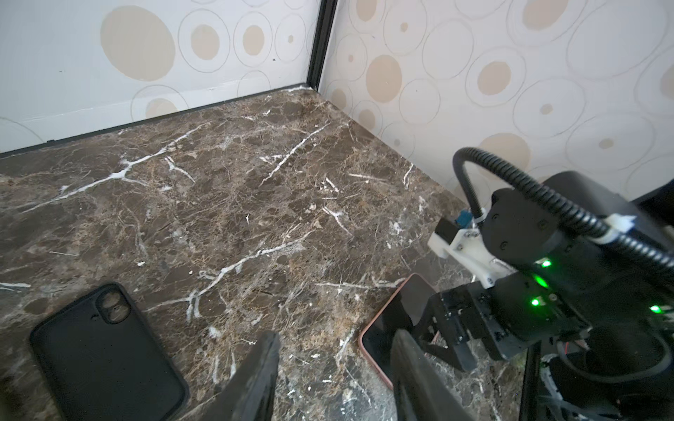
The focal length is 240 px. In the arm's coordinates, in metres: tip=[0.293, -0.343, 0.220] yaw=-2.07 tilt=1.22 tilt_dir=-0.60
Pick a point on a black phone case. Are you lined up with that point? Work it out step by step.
Black phone case: pixel (111, 373)
Going straight down, the gripper lands at: (277, 404)
Offset right in the image ≈ -0.159 m
Offset up in the image ≈ 0.019 m
Image right, in the arm's axes = (cos(yaw), sin(yaw)) = (cos(-2.07), sin(-2.07)) = (-0.479, -0.878)
Image up, in the arm's axes = (-sin(yaw), cos(yaw)) = (0.878, -0.479)
Move = offset right × image right + offset up × image up = -0.159 × (-0.479, -0.878) + 0.019 × (0.878, -0.479) = (0.093, 0.131) m
Target = tip + move = (0.293, -0.343) + (0.093, 0.131) = (0.386, -0.212) m
Length of the move = √(0.093² + 0.131²) = 0.161 m
Lined up (within 0.02 m)? 0.161 ≥ 0.02, so no
